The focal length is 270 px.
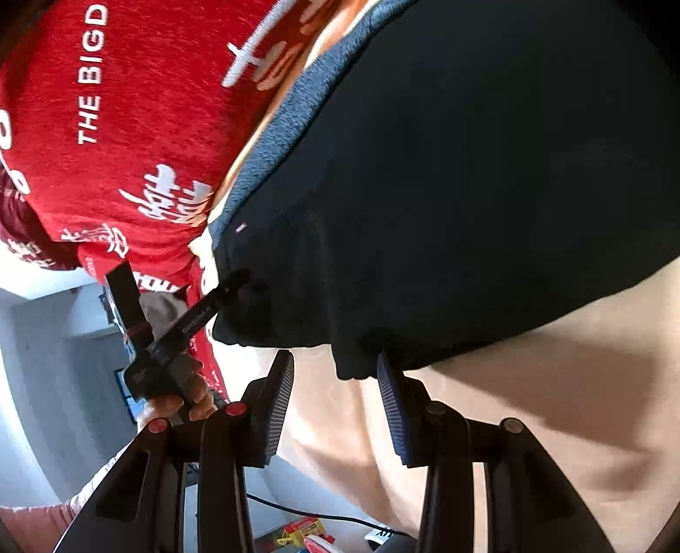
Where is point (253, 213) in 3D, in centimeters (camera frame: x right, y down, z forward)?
(-8.1, -6.0, 24.2)

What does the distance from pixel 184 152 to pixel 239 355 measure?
318mm

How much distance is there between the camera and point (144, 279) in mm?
886

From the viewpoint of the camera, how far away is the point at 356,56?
0.374ft

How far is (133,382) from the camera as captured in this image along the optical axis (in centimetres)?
15.1

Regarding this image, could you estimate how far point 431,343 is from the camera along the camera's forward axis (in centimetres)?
12.2

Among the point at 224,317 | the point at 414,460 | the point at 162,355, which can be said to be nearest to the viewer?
the point at 414,460

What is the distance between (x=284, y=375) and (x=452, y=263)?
0.09m

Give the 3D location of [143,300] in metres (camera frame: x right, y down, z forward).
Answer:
(-0.934, 0.104, 1.039)

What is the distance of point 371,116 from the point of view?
0.400 feet

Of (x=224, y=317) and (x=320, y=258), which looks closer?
(x=320, y=258)

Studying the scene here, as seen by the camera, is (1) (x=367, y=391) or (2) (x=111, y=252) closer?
(1) (x=367, y=391)

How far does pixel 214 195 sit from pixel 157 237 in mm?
230

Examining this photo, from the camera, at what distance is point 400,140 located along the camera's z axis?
11.6 cm

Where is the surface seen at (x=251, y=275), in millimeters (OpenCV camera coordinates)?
(-88, -1, 259)

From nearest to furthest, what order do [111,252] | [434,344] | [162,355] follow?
[434,344] < [162,355] < [111,252]

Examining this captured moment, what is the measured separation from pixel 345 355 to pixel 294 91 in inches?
6.81

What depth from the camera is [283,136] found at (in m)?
0.18

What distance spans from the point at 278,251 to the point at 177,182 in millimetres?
225

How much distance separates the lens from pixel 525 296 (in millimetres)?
90

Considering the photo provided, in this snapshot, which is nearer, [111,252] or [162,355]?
[162,355]

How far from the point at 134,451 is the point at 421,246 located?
141mm

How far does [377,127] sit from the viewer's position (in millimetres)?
121
